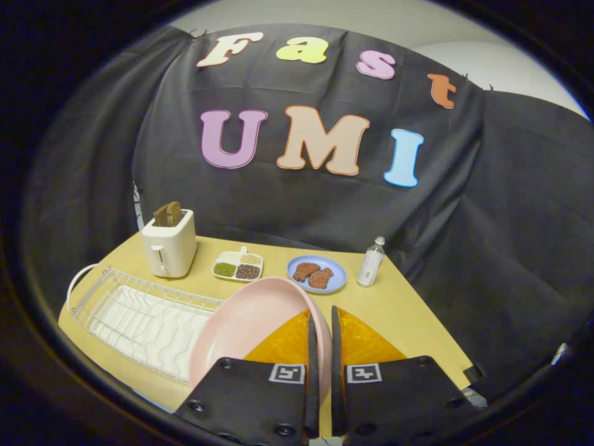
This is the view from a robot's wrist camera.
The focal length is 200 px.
the spot at pixel (377, 184) z-depth: 843 millimeters.
the white toaster camera depth: 487 millimeters.
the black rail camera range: Can't see any black rail.
